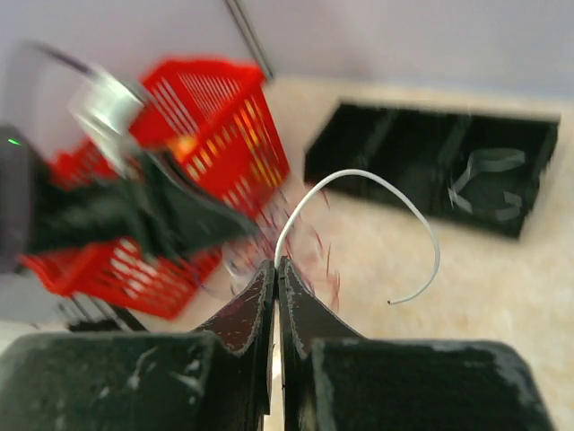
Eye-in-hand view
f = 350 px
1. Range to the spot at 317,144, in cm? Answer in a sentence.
The spot at 317,144 is at a depth of 67.2 cm.
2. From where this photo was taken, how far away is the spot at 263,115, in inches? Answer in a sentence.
The camera is separated from the spot at 263,115 by 23.7 in.
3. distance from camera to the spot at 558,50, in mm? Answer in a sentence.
The distance from the camera to the spot at 558,50 is 551 mm.
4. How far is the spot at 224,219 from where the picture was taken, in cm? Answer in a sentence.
The camera is separated from the spot at 224,219 by 32.1 cm.
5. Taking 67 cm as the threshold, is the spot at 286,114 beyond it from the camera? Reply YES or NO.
YES
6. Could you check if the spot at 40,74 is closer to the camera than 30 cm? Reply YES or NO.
NO
